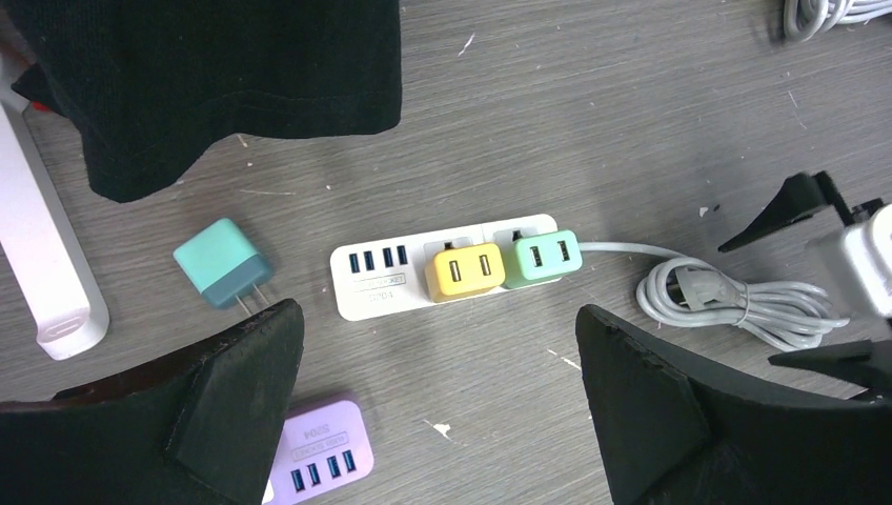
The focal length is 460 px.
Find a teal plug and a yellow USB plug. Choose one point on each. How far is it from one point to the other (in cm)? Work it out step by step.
Teal plug: pixel (543, 257), depth ≈ 26.7 cm
Yellow USB plug: pixel (466, 268), depth ≈ 25.7 cm
Gap across the image ≈ 4.6 cm
Depth gap = 26.7 - 25.7 = 1.0 cm
Total distance = √(gap across the image² + depth gap²) = √(4.6² + 1.0²) = 4.7 cm
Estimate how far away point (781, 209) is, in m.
0.283
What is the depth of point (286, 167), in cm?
32.0
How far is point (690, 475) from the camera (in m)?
0.078
